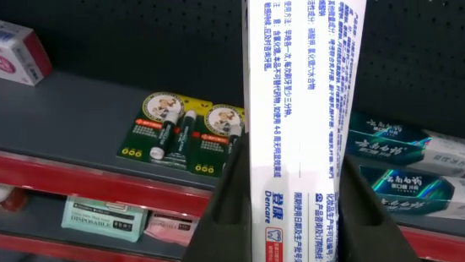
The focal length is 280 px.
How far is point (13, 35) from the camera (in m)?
0.334
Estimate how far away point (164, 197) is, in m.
0.325
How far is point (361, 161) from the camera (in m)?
0.408
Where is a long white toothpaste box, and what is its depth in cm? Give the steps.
Location: (24, 67)
Endpoints: (23, 27), (23, 83)
Apparent size = 83 - 27 = 56 px
True size: about 6.8 cm
Distance from the camera = focal length * true size / apparent size = 280 * 6.8 / 56 = 34.0 cm
